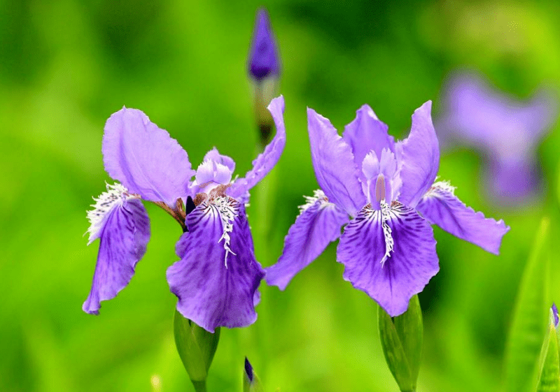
Q: Estimate, in the real 3D scene, the distance from the green bud sheath at 195,349 to the purple iris flower at 379,208. Use a full sentence.
A: Going straight from the green bud sheath at 195,349 to the purple iris flower at 379,208 covers 3.2 inches.
Q: Estimate how far the spot at 227,208 lies from the purple flower bud at 263,49 in the physical scene. Use a full sentence.
A: The distance separating the purple flower bud at 263,49 and the spot at 227,208 is roughly 6.6 inches.
Q: How far does the purple flower bud at 263,49 lie from the point of view of this shot? Use a full sentence.
A: From where the picture was taken, the purple flower bud at 263,49 is about 21.8 inches away.
Q: Camera-to-green bud sheath at 195,349 range? Use a full sentence.
A: The camera sees the green bud sheath at 195,349 at a depth of 15.8 inches.
Q: how far away is the purple iris flower at 379,208 from the camera in this shot
Use a full sentence.
A: From the look of it, the purple iris flower at 379,208 is 16.0 inches from the camera.
